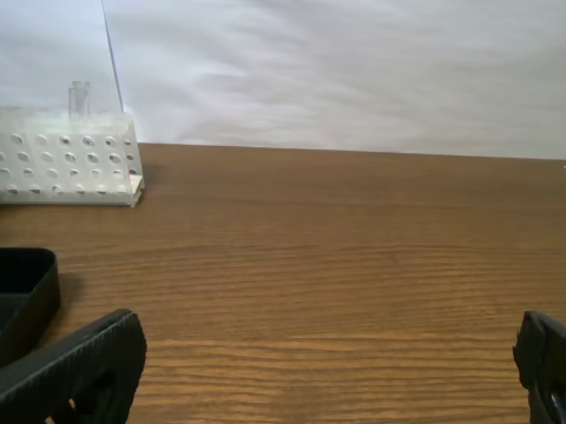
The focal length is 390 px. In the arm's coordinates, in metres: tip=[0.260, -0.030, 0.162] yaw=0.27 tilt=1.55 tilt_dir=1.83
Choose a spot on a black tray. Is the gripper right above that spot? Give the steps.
Black tray: at (6, 289)
Where the gripper would land: below the image
Gap right in the image ≈ -0.255 m
Gap up in the image ≈ 0.169 m
Image right, in the arm's axes = (cos(yaw), sin(yaw)) = (cos(0.27), sin(0.27)) = (0.964, 0.267)
Image up, in the arm's axes = (-sin(yaw), cos(yaw)) = (-0.267, 0.964)
Move = gap right × image right + gap up × image up = -0.255 × (0.964, 0.267) + 0.169 × (-0.267, 0.964) = (-0.291, 0.095) m
Target = tip + move = (0.260, -0.030) + (-0.291, 0.095) = (-0.031, 0.065) m
Distance to move = √((-0.291)² + 0.095²) = 0.306 m
Lined up (within 0.02 m)? 0.306 ≥ 0.02, so no
